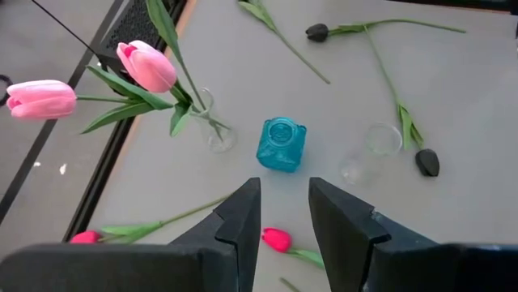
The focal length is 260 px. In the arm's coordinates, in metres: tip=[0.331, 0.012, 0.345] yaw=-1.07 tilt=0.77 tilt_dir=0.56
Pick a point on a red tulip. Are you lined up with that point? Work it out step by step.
Red tulip: pixel (276, 238)
Going straight down, the gripper lands at: (281, 246)
Gap right in the image: about -0.007 m
Gap up in the image: about 0.013 m
Image right, in the arm's axes = (cos(yaw), sin(yaw)) = (cos(-1.07), sin(-1.07)) = (0.480, -0.877)
Image up, in the arm's axes = (-sin(yaw), cos(yaw)) = (0.877, 0.480)
Move = gap right * image right + gap up * image up = -0.007 * (0.480, -0.877) + 0.013 * (0.877, 0.480) = (0.008, 0.012) m
New position = tip + move = (0.331, 0.012) + (0.008, 0.012) = (0.339, 0.024) m
Distance to move = sqrt(0.008^2 + 0.012^2) = 0.014 m
Lined up (within 0.02 m)? 0.014 < 0.02, so yes
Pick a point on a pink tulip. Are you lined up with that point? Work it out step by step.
Pink tulip: pixel (148, 66)
Going straight down, the gripper lands at: (281, 246)
Gap right in the image: about -0.091 m
Gap up in the image: about 0.101 m
Image right, in the arm's axes = (cos(yaw), sin(yaw)) = (cos(-1.07), sin(-1.07)) = (0.480, -0.877)
Image up, in the arm's axes = (-sin(yaw), cos(yaw)) = (0.877, 0.480)
Move = gap right * image right + gap up * image up = -0.091 * (0.480, -0.877) + 0.101 * (0.877, 0.480) = (0.045, 0.128) m
New position = tip + move = (0.331, 0.012) + (0.045, 0.128) = (0.376, 0.140) m
Distance to move = sqrt(0.045^2 + 0.128^2) = 0.136 m
Lined up (within 0.02 m)? 0.136 >= 0.02, so no
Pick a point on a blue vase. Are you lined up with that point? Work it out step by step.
Blue vase: pixel (283, 137)
Going straight down, the gripper lands at: (281, 246)
Gap right in the image: about 0.008 m
Gap up in the image: about 0.136 m
Image right, in the arm's axes = (cos(yaw), sin(yaw)) = (cos(-1.07), sin(-1.07)) = (0.480, -0.877)
Image up, in the arm's axes = (-sin(yaw), cos(yaw)) = (0.877, 0.480)
Move = gap right * image right + gap up * image up = 0.008 * (0.480, -0.877) + 0.136 * (0.877, 0.480) = (0.123, 0.058) m
New position = tip + move = (0.331, 0.012) + (0.123, 0.058) = (0.454, 0.070) m
Distance to move = sqrt(0.123^2 + 0.058^2) = 0.136 m
Lined up (within 0.02 m)? 0.136 >= 0.02, so no
